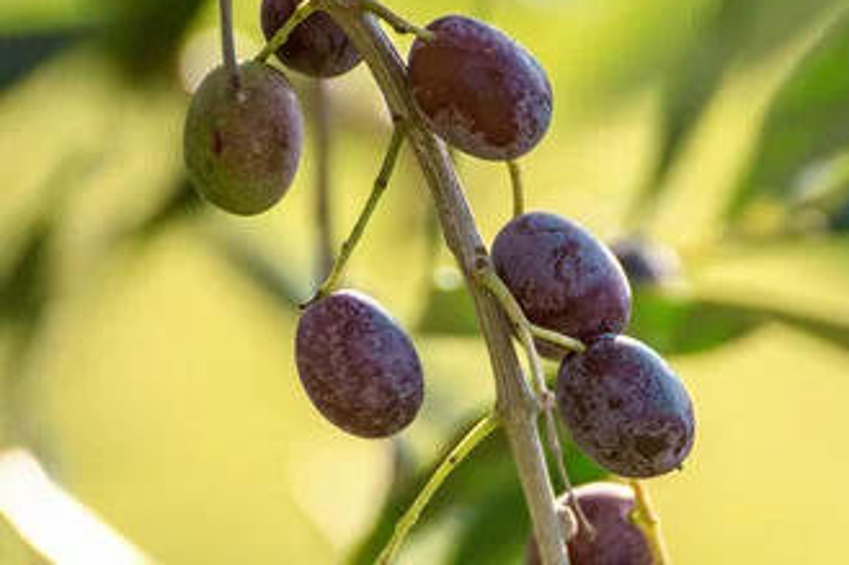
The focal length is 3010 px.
For a two-finger grasp, how wide is the unripe olive near [243, 138]? Report lengths in metres.
0.014
Please report the distance between the lens and the olive stem near [517, 437]. Report lengths in metres.
0.368
In this picture, how far from the camera is the unripe olive near [243, 138]? Report lengths in metres.
0.374
